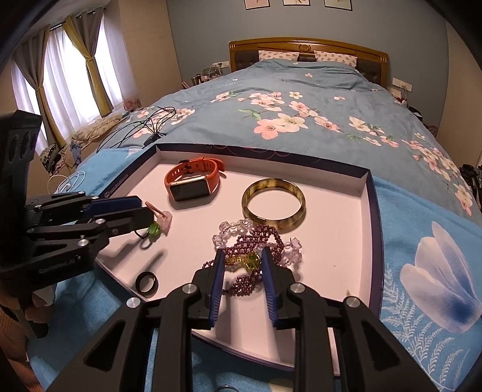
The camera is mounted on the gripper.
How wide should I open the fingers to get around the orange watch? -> Width-wise, the orange watch comes in at 0.061m.
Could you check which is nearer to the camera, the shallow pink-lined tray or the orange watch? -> Comparing the shallow pink-lined tray with the orange watch, the nearer to the camera is the shallow pink-lined tray.
